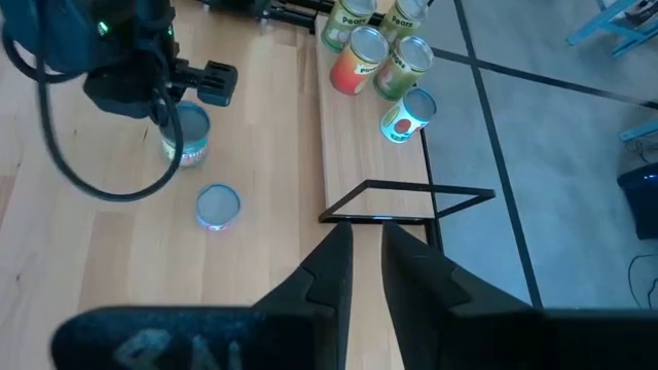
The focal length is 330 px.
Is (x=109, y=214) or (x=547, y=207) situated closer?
(x=109, y=214)

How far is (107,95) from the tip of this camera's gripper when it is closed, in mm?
293

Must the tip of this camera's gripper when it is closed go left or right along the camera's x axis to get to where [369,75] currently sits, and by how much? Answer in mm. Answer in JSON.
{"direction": "right", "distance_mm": 60}

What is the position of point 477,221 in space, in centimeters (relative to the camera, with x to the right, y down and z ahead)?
(80.5, 21.0, 178.4)

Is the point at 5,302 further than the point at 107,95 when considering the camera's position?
Yes

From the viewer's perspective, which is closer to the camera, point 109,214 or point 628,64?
point 109,214

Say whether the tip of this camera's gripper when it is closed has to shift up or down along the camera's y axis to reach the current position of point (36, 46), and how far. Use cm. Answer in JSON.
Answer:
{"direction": "up", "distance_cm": 11.8}

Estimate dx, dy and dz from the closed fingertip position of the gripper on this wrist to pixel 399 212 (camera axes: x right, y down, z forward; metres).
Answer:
(0.109, 0.032, 0.452)

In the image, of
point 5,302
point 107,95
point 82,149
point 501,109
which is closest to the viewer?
point 107,95

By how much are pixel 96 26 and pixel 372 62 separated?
0.387 metres

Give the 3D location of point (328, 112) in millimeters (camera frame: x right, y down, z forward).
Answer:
(0, -122, 582)

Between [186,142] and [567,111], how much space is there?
291.7cm

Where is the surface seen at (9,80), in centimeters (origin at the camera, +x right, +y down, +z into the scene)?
(-45.0, -14.4, 46.4)

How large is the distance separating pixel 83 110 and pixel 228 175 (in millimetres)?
228

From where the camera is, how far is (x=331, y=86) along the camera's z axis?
603 millimetres

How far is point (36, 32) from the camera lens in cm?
23.2

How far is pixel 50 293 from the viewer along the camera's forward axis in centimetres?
39.8

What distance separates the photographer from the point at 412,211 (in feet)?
1.874

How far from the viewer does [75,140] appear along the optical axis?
0.467m

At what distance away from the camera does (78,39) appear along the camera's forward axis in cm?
23.4

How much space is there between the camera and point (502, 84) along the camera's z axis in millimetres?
2331

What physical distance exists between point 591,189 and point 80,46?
111.23 inches

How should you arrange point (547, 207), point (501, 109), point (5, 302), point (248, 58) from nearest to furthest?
1. point (5, 302)
2. point (248, 58)
3. point (547, 207)
4. point (501, 109)

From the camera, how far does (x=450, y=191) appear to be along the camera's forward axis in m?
0.438

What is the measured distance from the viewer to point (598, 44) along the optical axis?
3.074 m

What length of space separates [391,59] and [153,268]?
498mm

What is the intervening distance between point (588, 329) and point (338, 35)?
24.96 inches
